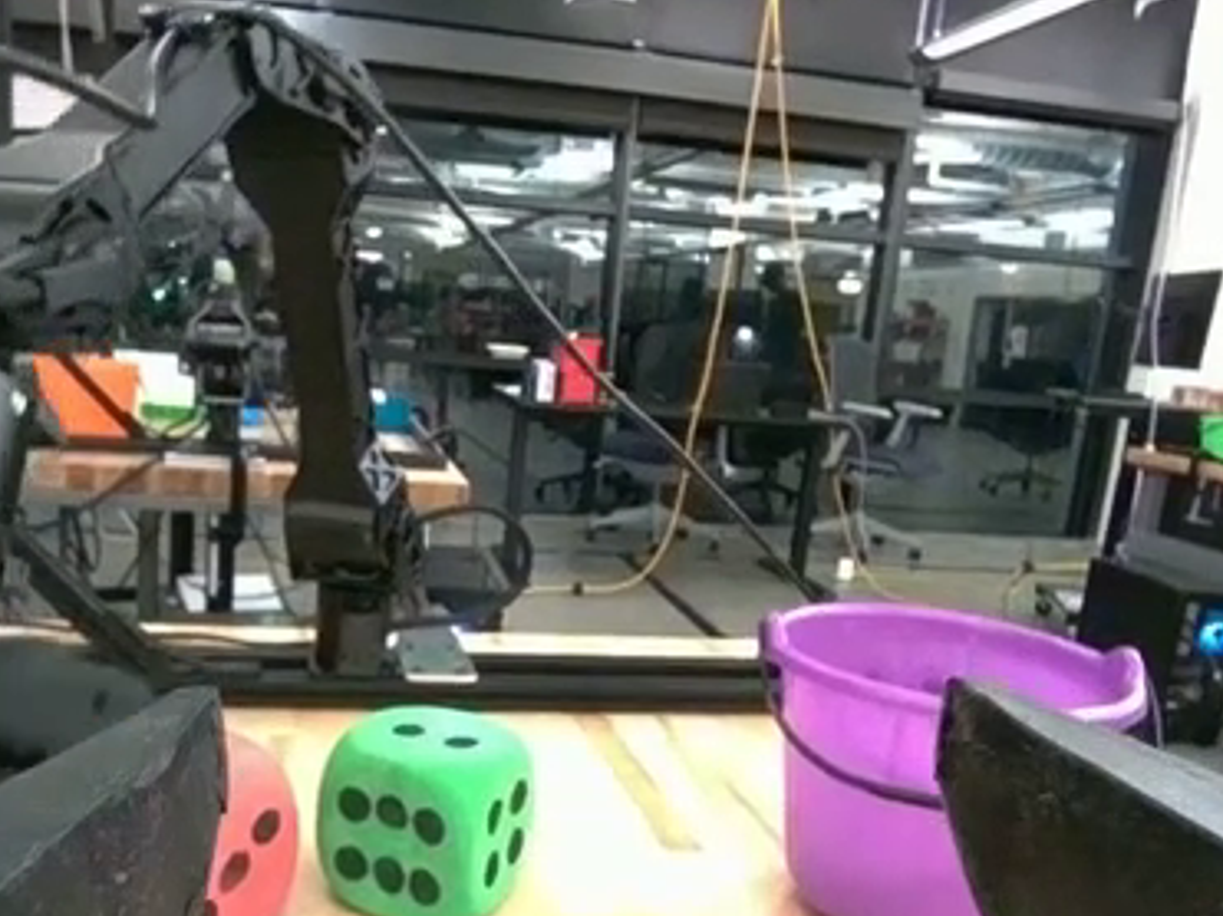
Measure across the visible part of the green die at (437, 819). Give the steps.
True span ~ 9.6 cm
Edge pixels: (321, 797), (525, 837)
Span in the image = sqrt((525 - 321)**2 + (837 - 797)**2) = 208 px
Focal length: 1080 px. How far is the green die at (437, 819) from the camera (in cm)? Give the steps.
Distance from the camera = focal length * true span / span in the image = 1080 * 9.6 / 208 = 49.8 cm
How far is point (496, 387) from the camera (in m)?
4.40
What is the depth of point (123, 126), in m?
0.42
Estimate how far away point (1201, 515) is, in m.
3.31
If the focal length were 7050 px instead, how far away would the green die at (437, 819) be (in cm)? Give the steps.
Distance from the camera = focal length * true span / span in the image = 7050 * 9.6 / 208 = 325.4 cm
